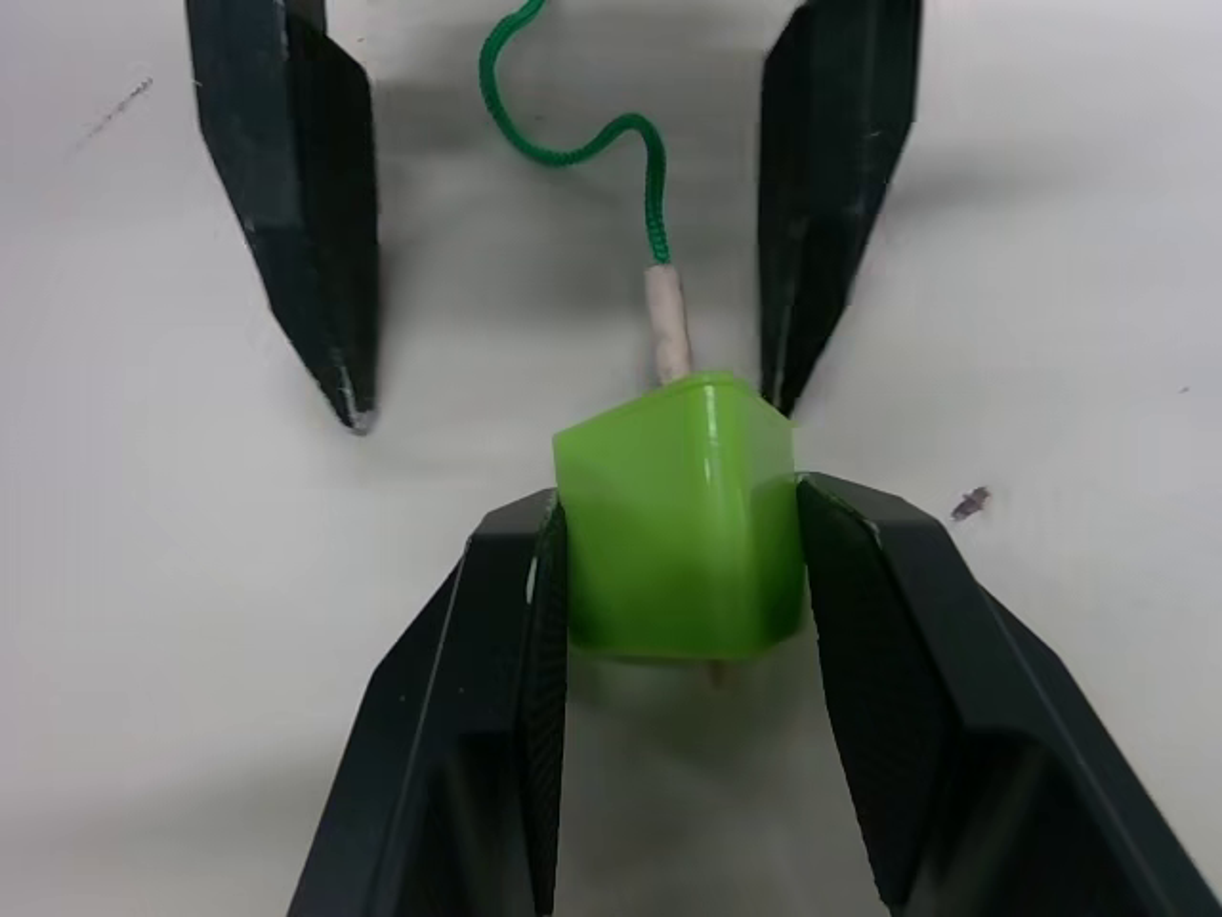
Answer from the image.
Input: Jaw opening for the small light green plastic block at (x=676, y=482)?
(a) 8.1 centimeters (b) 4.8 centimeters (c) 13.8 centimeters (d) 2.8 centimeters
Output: (d) 2.8 centimeters
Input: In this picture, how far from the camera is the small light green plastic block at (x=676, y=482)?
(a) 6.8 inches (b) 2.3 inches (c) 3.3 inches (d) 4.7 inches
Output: (c) 3.3 inches
